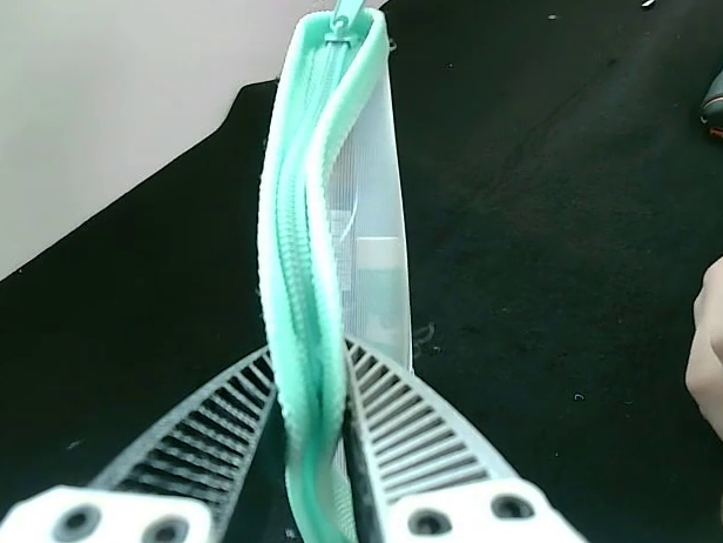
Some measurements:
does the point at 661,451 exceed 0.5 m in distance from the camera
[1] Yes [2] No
[2]
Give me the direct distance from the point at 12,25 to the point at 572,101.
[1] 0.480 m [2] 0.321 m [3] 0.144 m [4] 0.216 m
[1]
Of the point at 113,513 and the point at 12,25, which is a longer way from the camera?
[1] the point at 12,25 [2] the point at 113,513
[1]
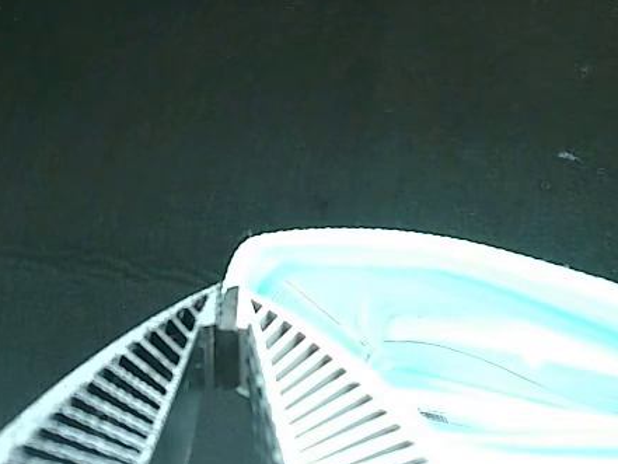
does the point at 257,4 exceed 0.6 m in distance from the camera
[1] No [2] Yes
[1]
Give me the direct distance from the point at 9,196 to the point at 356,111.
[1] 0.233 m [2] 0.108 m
[1]
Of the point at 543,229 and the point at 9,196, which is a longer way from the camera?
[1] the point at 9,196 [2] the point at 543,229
[1]
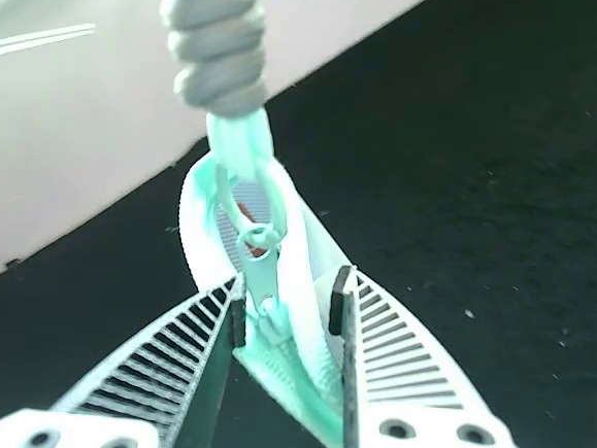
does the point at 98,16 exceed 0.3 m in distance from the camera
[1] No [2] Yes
[2]
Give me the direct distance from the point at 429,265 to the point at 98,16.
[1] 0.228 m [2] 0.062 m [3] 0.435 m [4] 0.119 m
[3]
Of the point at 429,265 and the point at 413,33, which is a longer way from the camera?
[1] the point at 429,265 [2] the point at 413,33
[2]
